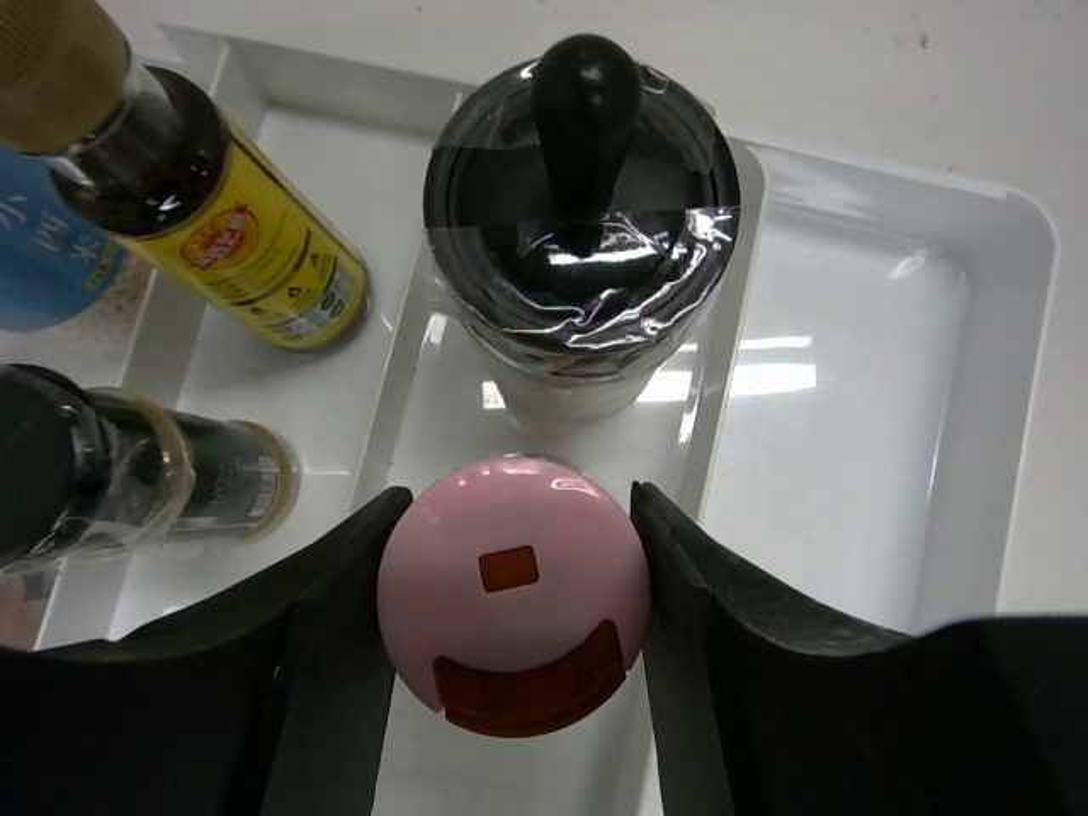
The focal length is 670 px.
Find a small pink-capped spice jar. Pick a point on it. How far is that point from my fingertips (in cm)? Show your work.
Where the fingertips would meet: at (523, 499), depth ≈ 14.9 cm
Small pink-capped spice jar: at (515, 578), depth ≈ 11.1 cm
Ahead = object depth - fingertip depth = 11.1 - 14.9 = -3.8 cm
Right of the fingertips ≈ 0.0 cm
Down from the fingertips ≈ 0.8 cm
Distance = √(ahead² + right² + down²) = √((-3.8)² + 0.0² + 0.8²) = 3.9 cm
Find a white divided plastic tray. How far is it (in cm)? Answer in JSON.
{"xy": [869, 340], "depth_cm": 23.7}
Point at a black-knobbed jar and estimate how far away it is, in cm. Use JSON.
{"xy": [578, 238], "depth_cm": 12.1}
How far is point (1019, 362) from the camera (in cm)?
20.7
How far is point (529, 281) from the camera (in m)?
0.123
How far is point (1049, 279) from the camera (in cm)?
20.2
